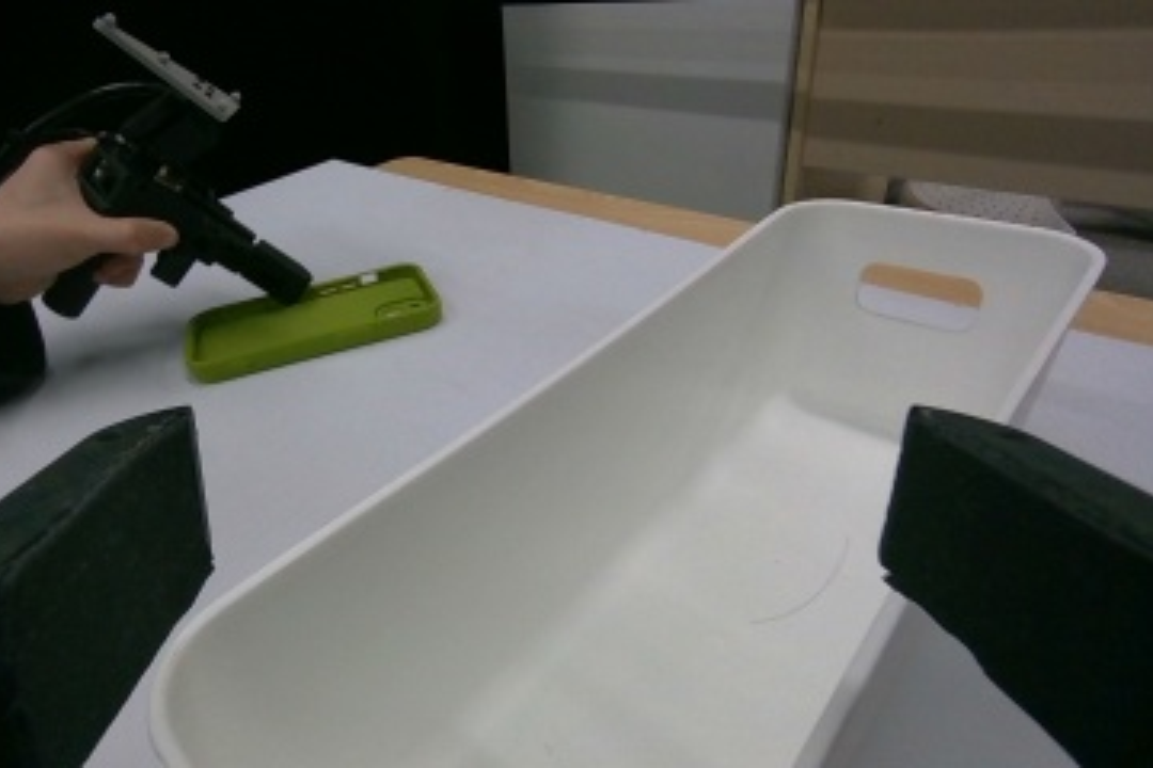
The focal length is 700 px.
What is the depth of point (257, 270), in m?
0.43
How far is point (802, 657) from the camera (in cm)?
21.1
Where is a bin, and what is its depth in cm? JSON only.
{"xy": [924, 225], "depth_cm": 24.7}
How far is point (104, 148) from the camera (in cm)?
36.9
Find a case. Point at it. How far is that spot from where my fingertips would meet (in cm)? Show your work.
Where the fingertips would meet: at (534, 423), depth ≈ 11.2 cm
Case: at (315, 321), depth ≈ 43.4 cm
Ahead = object depth - fingertip depth = 43.4 - 11.2 = 32.2 cm
Right of the fingertips ≈ -11.1 cm
Down from the fingertips ≈ -4.5 cm
Straight-line distance = sqrt(ahead^2 + right^2 + down^2) = sqrt(32.2^2 + (-11.1)^2 + (-4.5)^2) = 34.4 cm
